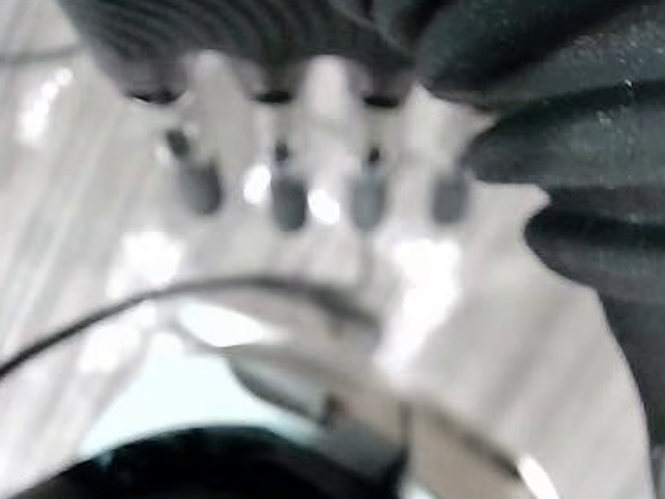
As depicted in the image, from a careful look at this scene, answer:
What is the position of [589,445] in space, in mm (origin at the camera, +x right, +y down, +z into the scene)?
(279, 212, 573)

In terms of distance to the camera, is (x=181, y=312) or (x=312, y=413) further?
(x=181, y=312)

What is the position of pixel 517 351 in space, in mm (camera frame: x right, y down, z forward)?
(197, 110, 574)

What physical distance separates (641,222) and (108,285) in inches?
23.24

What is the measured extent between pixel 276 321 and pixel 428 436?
1.230 ft

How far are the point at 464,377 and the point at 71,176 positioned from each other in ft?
1.571

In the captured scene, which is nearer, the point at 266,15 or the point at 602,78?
the point at 602,78

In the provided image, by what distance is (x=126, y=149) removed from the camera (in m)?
0.588

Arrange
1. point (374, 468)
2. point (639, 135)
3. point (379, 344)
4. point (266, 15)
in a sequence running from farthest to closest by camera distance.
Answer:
point (379, 344) > point (374, 468) > point (266, 15) > point (639, 135)

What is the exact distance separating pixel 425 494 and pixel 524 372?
0.432m

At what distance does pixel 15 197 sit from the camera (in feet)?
1.960

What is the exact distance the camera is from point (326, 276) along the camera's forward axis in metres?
0.576

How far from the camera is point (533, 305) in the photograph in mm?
574

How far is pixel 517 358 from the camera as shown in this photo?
0.575 metres

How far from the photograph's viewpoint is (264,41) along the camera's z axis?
0.336 ft

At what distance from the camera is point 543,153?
0.075 metres

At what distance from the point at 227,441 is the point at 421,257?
0.404m

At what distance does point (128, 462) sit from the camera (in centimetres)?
18.6

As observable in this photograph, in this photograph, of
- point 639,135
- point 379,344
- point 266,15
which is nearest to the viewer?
point 639,135

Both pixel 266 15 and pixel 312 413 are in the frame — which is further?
pixel 312 413

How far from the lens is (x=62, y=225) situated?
59.3 centimetres

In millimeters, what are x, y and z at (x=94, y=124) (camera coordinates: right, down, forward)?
(-254, -130, 591)

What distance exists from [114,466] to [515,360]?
1.577 feet
